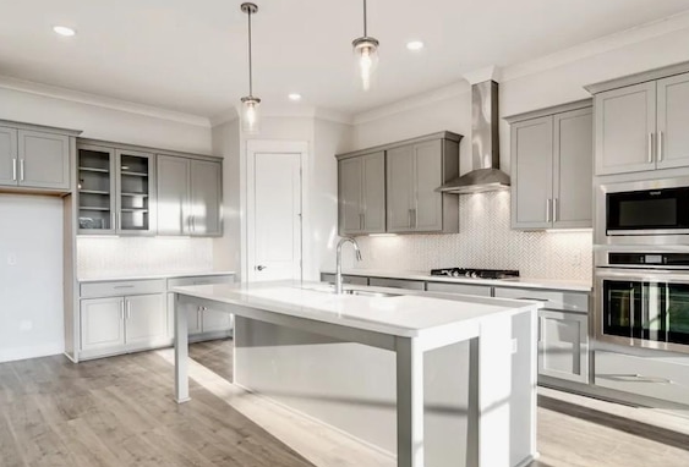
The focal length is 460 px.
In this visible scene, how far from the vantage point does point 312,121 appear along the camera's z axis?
583cm

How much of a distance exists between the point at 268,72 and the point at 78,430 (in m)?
3.50

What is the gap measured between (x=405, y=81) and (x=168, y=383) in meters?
3.75

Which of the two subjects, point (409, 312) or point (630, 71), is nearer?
point (409, 312)

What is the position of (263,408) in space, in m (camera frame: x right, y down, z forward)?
(-0.59, 1.28, 3.34)

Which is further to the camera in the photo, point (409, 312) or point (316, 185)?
point (316, 185)

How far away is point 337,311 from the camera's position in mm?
2242

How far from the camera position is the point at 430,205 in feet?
16.2

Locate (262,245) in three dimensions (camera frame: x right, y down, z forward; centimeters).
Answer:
(-103, 15, 577)

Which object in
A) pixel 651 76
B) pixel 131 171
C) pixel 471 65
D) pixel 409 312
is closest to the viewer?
pixel 409 312

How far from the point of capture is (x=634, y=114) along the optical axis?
3.31 metres

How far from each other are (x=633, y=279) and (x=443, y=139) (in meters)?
2.27

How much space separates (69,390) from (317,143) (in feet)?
12.3

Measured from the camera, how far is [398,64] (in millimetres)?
4415

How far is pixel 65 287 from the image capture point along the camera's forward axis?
198 inches

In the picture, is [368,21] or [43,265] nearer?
[368,21]

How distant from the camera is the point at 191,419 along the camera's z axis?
3170 millimetres

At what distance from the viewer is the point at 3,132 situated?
14.3 feet

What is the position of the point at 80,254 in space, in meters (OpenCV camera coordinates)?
(-2.99, 0.24, 5.24)

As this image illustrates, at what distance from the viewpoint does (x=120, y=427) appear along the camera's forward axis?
3058mm

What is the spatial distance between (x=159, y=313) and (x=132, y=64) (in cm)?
265

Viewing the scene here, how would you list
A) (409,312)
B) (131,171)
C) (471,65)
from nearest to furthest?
(409,312)
(471,65)
(131,171)

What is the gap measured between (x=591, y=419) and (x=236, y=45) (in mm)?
3996
